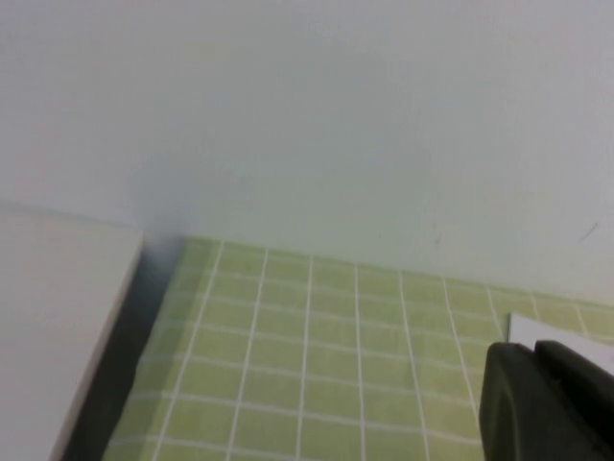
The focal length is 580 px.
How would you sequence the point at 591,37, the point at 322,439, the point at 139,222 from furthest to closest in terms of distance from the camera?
1. the point at 139,222
2. the point at 591,37
3. the point at 322,439

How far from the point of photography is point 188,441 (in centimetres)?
44.0

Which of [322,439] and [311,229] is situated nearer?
[322,439]

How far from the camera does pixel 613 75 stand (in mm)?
538

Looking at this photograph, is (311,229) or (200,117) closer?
(200,117)

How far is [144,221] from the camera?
66.2cm

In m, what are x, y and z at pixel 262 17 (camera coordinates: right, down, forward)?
(-0.037, -0.198, 0.519)

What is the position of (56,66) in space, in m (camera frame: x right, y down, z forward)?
(-0.236, -0.164, 0.555)

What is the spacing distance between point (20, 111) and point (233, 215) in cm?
23.8

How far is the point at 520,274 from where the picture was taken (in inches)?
26.92

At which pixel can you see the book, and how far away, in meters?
(566, 336), 0.637 meters

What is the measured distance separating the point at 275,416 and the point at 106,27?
1.234 feet

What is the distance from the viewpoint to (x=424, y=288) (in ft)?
2.198

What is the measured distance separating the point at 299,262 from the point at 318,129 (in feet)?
0.542

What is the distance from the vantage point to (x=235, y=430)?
1.492 ft

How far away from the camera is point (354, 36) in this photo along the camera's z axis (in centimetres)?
52.6

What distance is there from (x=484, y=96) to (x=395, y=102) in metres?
0.083

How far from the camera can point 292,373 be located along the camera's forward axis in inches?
20.42

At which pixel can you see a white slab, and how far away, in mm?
[58,318], 532 mm
